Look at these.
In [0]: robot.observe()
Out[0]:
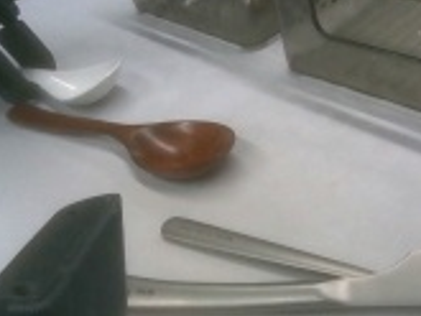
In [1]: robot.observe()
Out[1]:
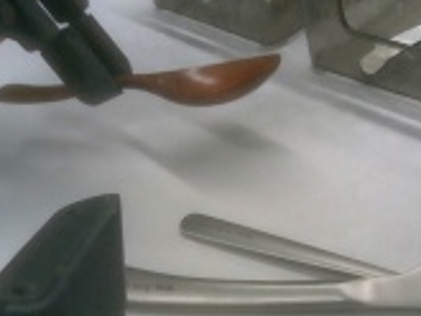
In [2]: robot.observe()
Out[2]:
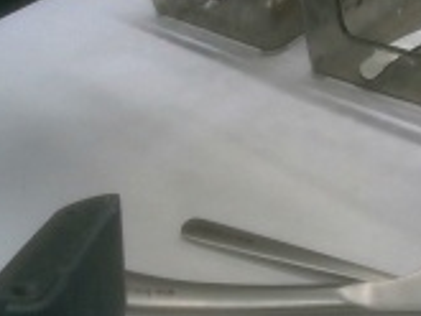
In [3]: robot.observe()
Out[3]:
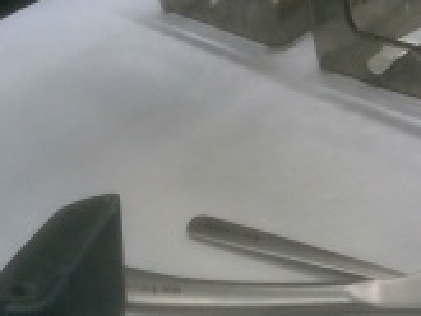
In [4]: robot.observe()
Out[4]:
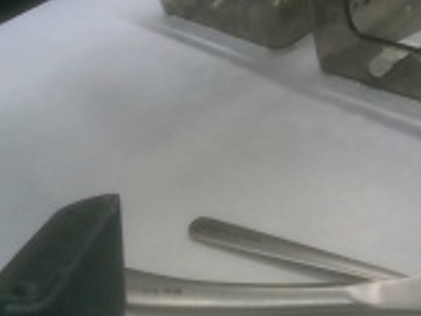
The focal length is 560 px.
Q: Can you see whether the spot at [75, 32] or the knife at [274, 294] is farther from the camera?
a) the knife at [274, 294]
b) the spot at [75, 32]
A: b) the spot at [75, 32]
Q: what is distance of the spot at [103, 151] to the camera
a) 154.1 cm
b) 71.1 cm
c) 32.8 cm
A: c) 32.8 cm
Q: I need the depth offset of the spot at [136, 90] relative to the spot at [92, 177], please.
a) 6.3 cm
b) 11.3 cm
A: a) 6.3 cm
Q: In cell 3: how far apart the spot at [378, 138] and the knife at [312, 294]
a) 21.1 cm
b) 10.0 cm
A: b) 10.0 cm
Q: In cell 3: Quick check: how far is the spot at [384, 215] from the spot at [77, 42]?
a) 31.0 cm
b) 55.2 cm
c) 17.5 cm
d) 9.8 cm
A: a) 31.0 cm
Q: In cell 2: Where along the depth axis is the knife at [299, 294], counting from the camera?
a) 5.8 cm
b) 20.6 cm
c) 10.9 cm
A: b) 20.6 cm
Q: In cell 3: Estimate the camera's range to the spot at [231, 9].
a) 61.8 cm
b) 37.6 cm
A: b) 37.6 cm
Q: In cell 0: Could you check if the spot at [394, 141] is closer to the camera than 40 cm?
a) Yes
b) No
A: a) Yes
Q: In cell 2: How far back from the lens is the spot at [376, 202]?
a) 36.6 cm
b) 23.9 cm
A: b) 23.9 cm
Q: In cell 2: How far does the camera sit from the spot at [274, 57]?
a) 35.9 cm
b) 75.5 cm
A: a) 35.9 cm
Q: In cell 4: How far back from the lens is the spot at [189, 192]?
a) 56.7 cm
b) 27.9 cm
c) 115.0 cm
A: b) 27.9 cm
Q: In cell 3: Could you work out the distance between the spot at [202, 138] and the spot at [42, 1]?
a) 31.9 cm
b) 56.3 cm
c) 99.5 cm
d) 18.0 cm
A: a) 31.9 cm
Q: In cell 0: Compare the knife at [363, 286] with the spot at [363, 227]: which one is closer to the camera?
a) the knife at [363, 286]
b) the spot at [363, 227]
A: a) the knife at [363, 286]
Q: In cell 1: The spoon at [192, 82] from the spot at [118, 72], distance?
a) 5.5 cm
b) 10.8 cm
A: a) 5.5 cm
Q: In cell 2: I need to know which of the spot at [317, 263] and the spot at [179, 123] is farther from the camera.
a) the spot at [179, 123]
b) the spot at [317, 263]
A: a) the spot at [179, 123]
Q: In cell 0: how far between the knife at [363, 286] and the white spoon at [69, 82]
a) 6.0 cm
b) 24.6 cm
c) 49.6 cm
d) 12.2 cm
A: b) 24.6 cm
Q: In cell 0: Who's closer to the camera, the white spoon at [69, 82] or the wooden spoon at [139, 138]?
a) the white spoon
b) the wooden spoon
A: b) the wooden spoon
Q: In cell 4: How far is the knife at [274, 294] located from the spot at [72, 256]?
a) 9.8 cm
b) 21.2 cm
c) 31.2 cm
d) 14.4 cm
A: d) 14.4 cm
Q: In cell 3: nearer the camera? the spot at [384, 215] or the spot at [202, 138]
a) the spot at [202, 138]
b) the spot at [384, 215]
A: b) the spot at [384, 215]
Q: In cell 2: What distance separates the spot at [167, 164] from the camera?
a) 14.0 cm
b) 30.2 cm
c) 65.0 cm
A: b) 30.2 cm
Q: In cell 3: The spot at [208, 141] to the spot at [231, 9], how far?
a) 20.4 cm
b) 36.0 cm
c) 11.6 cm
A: c) 11.6 cm
